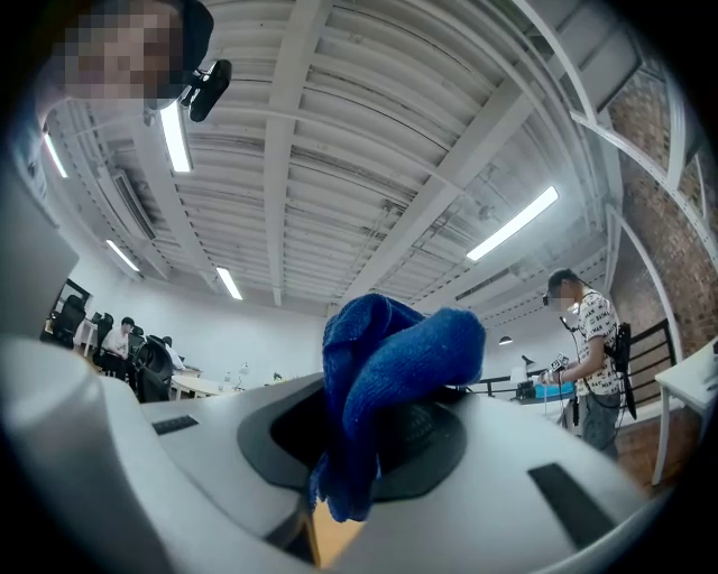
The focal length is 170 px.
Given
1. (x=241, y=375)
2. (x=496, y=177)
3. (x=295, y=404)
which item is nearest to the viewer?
(x=295, y=404)

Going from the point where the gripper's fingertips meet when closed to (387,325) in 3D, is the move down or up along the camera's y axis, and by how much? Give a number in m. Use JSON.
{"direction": "up", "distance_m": 0.032}

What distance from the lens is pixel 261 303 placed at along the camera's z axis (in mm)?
3535

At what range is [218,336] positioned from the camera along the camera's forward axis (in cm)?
284.1

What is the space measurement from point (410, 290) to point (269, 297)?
3173 mm

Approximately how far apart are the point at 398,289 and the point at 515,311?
3.012 meters

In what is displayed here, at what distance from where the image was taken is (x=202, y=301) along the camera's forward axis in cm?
297.0

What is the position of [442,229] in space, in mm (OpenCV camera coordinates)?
(1137, -767, 2109)

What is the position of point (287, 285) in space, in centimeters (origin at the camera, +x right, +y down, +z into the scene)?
(-153.3, -0.7, 351.4)

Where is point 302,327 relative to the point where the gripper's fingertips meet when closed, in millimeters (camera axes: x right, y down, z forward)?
(-1261, 900, 3553)

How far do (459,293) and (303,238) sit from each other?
2.875 metres

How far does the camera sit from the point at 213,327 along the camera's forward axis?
9.408 feet

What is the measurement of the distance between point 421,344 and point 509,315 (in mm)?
5004

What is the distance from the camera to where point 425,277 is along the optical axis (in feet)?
10.283

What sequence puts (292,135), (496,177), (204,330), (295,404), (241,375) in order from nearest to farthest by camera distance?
(295,404) → (292,135) → (496,177) → (241,375) → (204,330)

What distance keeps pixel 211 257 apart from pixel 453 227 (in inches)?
168.96

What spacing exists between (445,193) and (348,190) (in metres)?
0.995

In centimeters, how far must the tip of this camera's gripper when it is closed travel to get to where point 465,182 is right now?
176.7

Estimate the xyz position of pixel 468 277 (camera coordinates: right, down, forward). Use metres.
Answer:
(1.975, -0.148, 2.754)

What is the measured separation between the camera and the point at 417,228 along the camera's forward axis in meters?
1.786

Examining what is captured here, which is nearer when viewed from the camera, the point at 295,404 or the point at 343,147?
the point at 295,404

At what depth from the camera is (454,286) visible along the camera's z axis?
9.908 ft

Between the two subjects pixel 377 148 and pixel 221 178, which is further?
pixel 221 178

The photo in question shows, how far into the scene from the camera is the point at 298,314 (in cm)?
377.1

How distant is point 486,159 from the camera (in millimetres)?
1012

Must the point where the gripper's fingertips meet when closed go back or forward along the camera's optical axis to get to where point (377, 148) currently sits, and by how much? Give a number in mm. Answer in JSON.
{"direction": "forward", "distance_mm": 1203}

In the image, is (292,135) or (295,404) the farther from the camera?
(292,135)
